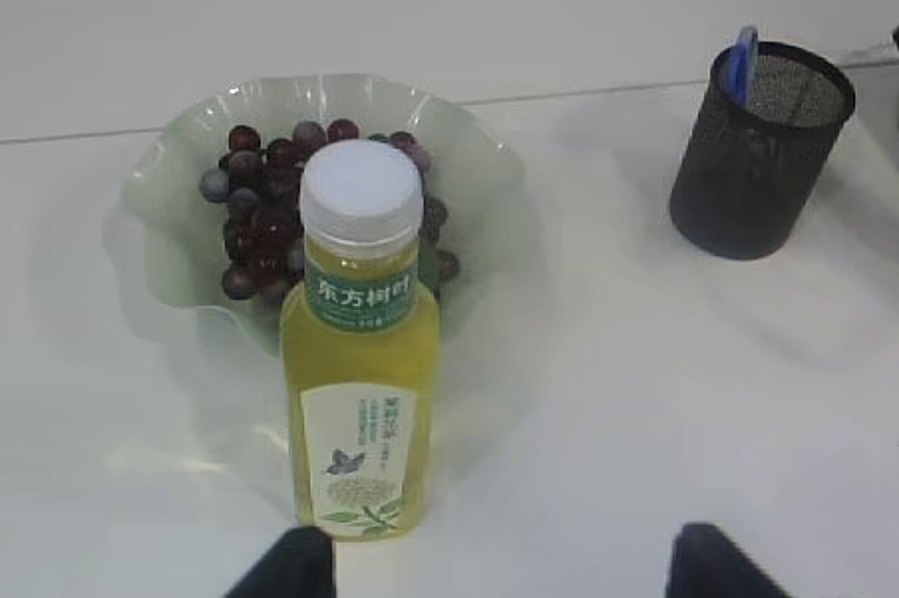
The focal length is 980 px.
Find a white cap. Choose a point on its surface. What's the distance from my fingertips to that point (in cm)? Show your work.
Where the fingertips would meet: pixel (503, 592), depth ≈ 12.0 cm
White cap: pixel (360, 187), depth ≈ 32.0 cm
Ahead = object depth - fingertip depth = 32.0 - 12.0 = 20.0 cm
Right of the fingertips ≈ -4.3 cm
Down from the fingertips ≈ -8.0 cm
Total distance = √(ahead² + right² + down²) = √(20.0² + (-4.3)² + (-8.0)²) = 22.0 cm
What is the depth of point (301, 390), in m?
0.369
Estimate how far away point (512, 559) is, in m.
0.465
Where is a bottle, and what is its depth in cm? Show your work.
Pixel: (360, 318)
Opposite edges: (281, 340), (436, 340)
Apparent size = 436 - 281 = 155 px
Real size ≈ 5.8 cm
Depth = focal length × real size / apparent size = 980 × 5.8 / 155 = 36.7 cm
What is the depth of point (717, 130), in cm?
55.9
